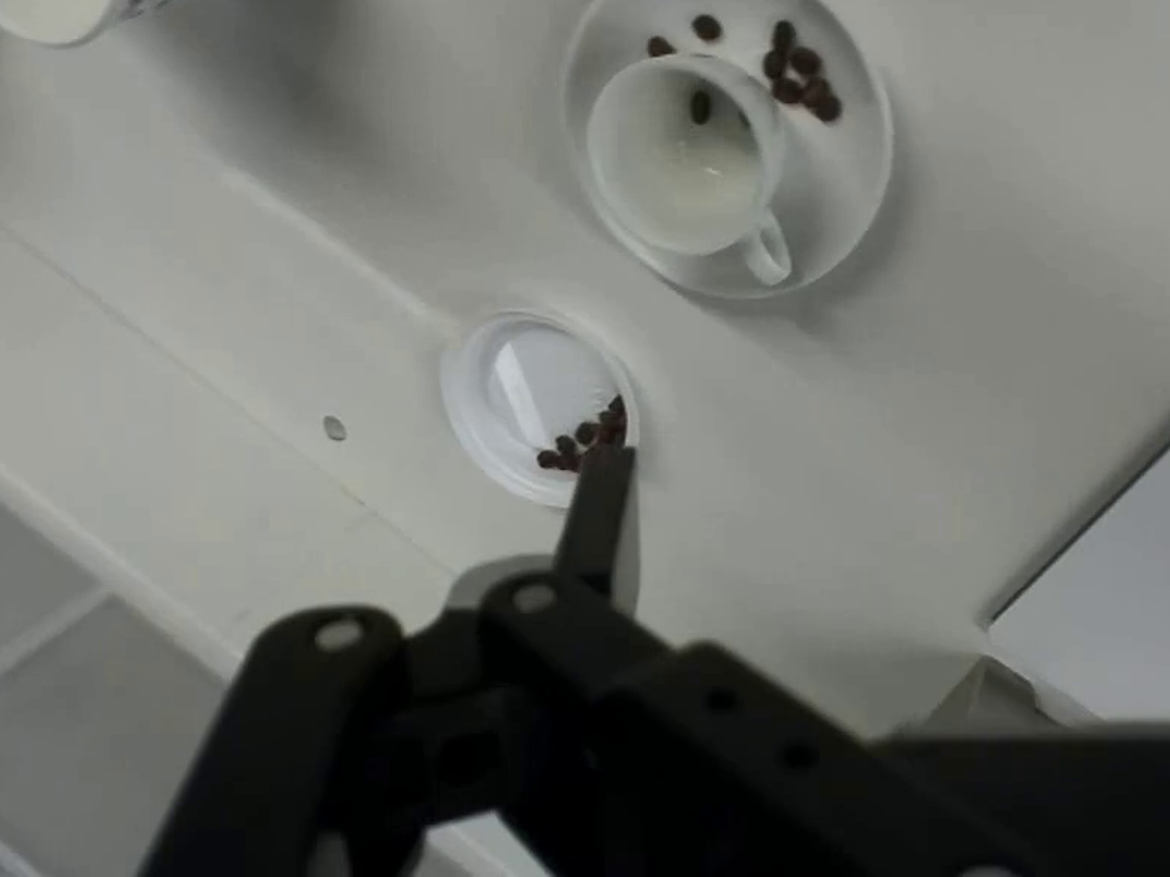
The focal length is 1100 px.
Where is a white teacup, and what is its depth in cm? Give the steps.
Pixel: (687, 175)
Edges: (687, 54), (689, 255)
Size in pixels = sqrt((689 - 687)**2 + (255 - 54)**2) = 201 px
True size ~ 7.2 cm
Depth = focal length * true size / size in pixels = 1100 * 7.2 / 201 = 39.4 cm
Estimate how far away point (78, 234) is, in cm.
55.0
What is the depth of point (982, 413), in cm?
40.5
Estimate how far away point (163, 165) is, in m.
0.508
